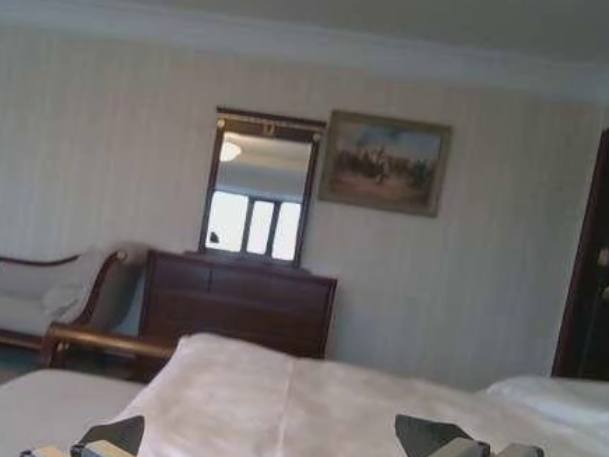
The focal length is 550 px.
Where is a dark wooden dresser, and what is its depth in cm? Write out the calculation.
Pixel: (271, 306)
Endpoints: (143, 292), (329, 315)
Apparent span = √((329 - 143)² + (315 - 292)²) = 187 px
Actual span ≈ 114.3 cm
Depth = focal length · actual span / apparent span = 550 · 114.3 / 187 = 336.2 cm
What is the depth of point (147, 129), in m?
3.807
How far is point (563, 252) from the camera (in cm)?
365.0
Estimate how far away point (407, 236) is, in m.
3.723
